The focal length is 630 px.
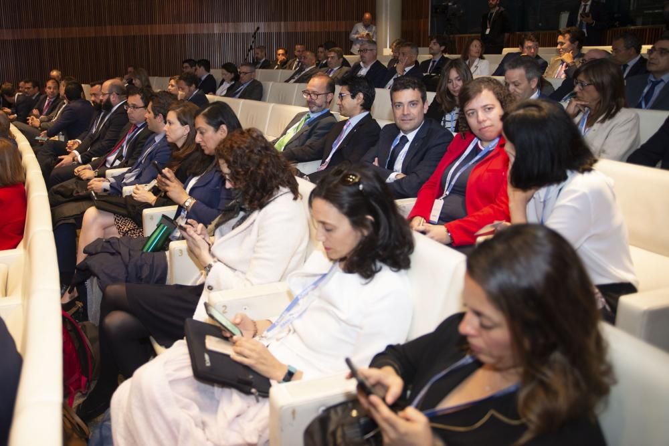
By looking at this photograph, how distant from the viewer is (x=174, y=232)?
343cm

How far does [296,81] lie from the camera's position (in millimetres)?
9016

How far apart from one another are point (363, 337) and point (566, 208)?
834mm

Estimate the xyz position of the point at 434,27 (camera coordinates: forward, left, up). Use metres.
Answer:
(12.59, -2.01, 3.92)

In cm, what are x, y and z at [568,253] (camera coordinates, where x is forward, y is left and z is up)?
(120, -45, -6)

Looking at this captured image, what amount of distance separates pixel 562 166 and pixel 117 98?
5.20 meters

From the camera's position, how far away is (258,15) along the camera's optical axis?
13.5 metres

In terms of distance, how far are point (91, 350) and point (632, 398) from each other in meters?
2.48

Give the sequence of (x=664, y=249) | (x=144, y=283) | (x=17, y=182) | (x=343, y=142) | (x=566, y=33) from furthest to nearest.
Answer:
(x=566, y=33), (x=343, y=142), (x=17, y=182), (x=144, y=283), (x=664, y=249)

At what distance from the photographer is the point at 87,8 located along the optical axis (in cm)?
1263

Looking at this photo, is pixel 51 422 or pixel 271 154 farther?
pixel 271 154

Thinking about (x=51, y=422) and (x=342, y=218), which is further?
(x=342, y=218)

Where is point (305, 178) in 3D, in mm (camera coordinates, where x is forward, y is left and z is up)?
(3451, 160, 243)

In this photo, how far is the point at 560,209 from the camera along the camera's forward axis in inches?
83.3

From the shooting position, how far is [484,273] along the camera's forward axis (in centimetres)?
122

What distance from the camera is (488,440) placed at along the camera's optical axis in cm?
127

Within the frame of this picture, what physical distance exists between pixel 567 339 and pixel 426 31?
40.7 feet

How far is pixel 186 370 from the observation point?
2064mm

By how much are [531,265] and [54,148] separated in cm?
683

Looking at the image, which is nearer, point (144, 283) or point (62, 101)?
point (144, 283)

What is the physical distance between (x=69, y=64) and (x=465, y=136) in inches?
460

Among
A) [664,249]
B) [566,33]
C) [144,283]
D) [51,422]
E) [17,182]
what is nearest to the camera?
[51,422]

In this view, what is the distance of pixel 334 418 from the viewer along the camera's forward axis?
156cm
